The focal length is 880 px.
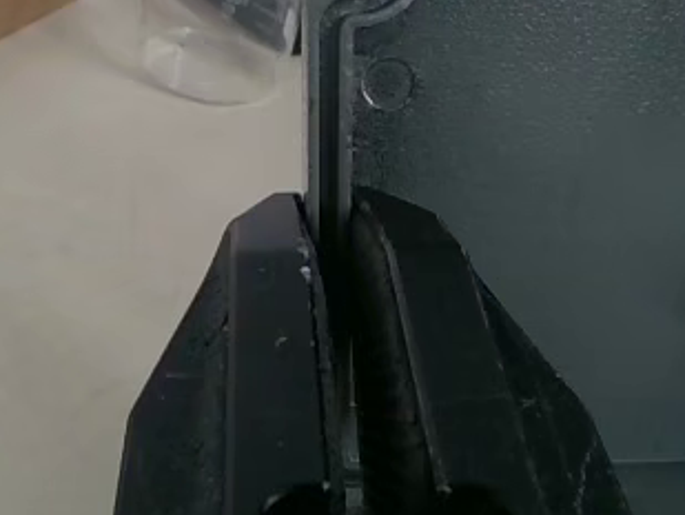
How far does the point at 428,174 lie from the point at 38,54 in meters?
0.39

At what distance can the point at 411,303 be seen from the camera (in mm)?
72

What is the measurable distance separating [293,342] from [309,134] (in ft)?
0.09

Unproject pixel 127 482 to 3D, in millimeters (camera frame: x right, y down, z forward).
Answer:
(-15, 16, 62)

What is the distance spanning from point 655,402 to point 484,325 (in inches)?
2.13

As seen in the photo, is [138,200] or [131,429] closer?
[131,429]

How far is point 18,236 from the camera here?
0.33m

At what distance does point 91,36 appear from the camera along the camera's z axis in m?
0.47

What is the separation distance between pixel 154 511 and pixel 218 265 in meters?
0.03

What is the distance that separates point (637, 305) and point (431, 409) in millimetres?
58

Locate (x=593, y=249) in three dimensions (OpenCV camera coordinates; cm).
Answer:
(3.0, -0.1, 11.1)

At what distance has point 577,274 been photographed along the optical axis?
112mm

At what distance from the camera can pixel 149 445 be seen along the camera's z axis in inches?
2.50

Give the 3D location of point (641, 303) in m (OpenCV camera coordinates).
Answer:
(0.036, 0.005, 0.113)

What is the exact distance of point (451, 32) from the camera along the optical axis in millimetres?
100

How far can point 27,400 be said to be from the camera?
269 mm

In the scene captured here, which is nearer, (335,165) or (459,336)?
(459,336)

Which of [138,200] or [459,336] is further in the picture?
[138,200]

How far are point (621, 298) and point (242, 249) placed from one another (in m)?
0.05

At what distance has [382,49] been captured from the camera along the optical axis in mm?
100

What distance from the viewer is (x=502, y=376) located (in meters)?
0.07

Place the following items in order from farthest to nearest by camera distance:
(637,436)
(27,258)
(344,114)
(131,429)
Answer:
(27,258) → (637,436) → (344,114) → (131,429)

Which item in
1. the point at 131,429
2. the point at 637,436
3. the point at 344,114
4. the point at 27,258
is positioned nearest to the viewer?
the point at 131,429
